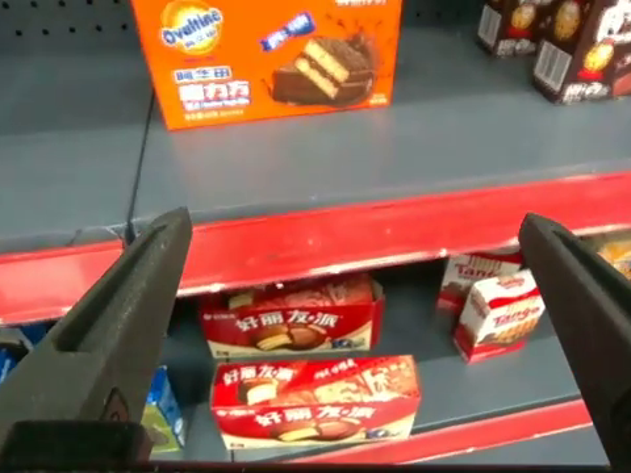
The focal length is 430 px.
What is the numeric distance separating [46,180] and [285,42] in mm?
169

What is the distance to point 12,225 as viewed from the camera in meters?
0.235

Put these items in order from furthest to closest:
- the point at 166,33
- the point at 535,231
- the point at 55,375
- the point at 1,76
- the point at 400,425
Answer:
the point at 400,425 > the point at 1,76 > the point at 166,33 > the point at 535,231 > the point at 55,375

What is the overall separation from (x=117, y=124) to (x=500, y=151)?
0.865 ft

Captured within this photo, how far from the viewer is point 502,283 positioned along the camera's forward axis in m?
0.516

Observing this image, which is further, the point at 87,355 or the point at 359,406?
the point at 359,406

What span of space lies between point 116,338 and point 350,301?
0.451 m

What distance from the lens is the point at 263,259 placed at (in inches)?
9.67

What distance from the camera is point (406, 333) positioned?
592 millimetres

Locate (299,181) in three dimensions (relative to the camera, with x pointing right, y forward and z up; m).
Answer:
(-0.010, 0.256, 0.032)

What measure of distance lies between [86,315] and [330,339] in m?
0.493

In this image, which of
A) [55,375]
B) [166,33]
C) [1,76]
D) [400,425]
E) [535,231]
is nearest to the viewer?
[55,375]

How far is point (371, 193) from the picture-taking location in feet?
0.819

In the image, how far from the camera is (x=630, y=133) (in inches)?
11.54

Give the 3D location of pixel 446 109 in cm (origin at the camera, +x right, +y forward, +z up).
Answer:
(9.6, 31.8, 9.4)

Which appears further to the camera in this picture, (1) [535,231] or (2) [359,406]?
(2) [359,406]

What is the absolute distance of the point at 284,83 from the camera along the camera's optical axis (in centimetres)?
29.1

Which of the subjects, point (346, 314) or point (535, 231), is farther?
point (346, 314)

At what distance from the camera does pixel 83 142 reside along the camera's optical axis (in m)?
0.294

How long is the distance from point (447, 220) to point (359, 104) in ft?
0.365

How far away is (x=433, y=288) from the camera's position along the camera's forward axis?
25.19 inches

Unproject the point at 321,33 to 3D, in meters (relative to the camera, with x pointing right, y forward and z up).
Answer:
(0.003, 0.272, 0.128)

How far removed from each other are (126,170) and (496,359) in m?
0.502
